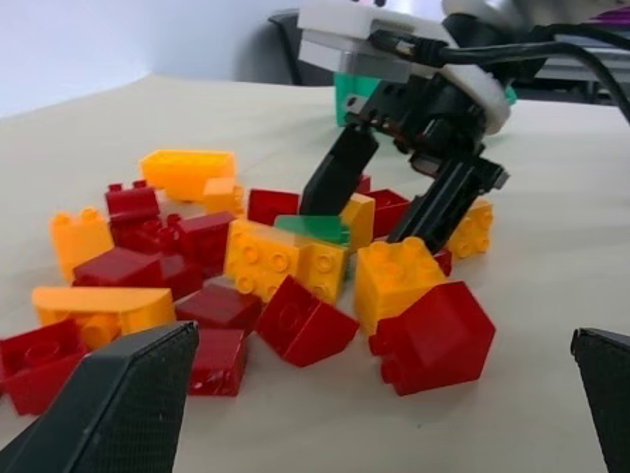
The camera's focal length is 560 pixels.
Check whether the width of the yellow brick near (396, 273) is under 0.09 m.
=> Yes
